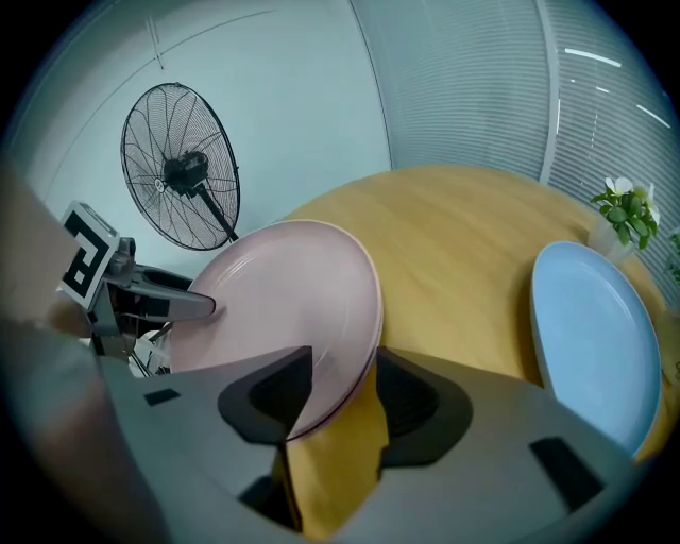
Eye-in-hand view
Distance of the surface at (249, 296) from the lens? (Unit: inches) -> Looks like 6.9in.
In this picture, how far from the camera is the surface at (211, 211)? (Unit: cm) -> It's 63.2cm away.
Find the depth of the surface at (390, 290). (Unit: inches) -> I'd say 7.0in.
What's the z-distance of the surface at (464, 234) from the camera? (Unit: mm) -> Its depth is about 206mm.
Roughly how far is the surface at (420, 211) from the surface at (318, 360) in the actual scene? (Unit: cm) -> About 28.6cm.
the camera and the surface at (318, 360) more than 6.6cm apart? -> Yes.
